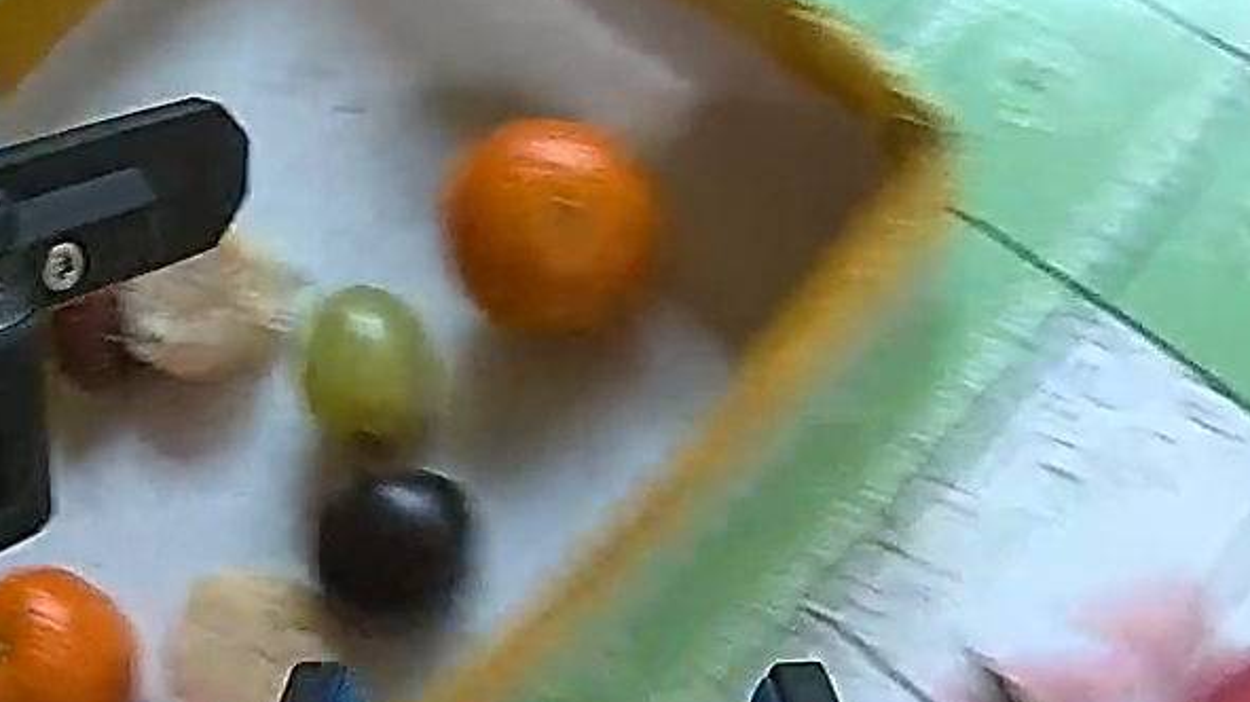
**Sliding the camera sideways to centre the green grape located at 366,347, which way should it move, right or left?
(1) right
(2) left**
(2)

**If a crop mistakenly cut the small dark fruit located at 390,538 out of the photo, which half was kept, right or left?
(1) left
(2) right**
(2)

